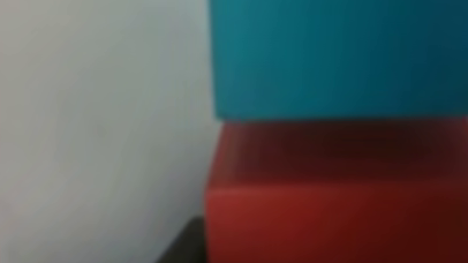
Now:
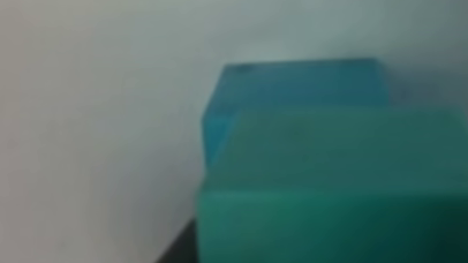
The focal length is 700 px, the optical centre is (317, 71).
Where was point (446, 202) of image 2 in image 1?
moved
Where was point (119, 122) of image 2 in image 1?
out of view
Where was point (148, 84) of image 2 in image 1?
out of view
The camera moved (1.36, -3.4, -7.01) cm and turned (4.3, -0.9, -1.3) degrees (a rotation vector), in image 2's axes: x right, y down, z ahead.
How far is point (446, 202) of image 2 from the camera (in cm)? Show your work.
Match in image 1: it moved, so can't triangulate
Depth by eye ≈ 10.3 cm
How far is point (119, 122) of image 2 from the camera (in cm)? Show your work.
Match in image 1: out of view, so can't triangulate
Depth by eye ≈ 19.5 cm
